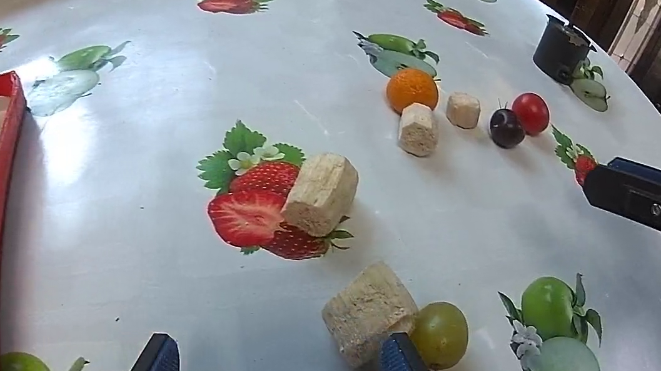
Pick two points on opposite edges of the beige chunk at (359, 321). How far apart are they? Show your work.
Physical span ~ 3.3 cm
Endpoints: (334, 341), (405, 287)
Apparent span = sqrt((405 - 334)**2 + (341 - 287)**2) = 89 px
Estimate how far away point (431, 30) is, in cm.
33.6
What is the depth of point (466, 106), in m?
0.231
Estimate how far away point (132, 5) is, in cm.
32.2
